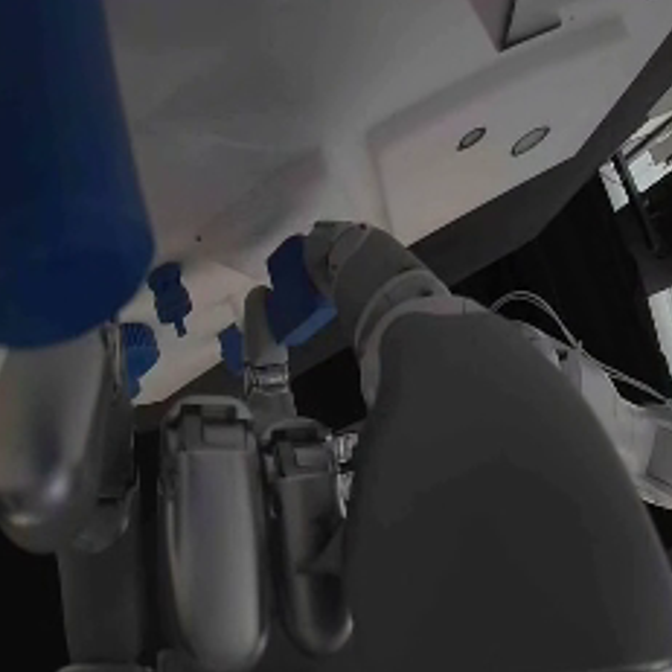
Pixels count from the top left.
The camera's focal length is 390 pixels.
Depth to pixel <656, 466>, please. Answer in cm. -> approximately 39.0 cm
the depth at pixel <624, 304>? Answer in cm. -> approximately 120.3 cm
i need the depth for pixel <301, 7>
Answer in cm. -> approximately 7.3 cm
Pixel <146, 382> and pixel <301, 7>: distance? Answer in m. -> approximately 0.238 m
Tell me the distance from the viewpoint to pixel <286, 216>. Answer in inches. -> approximately 5.6 in
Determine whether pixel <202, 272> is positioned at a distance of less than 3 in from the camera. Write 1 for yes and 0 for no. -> 0
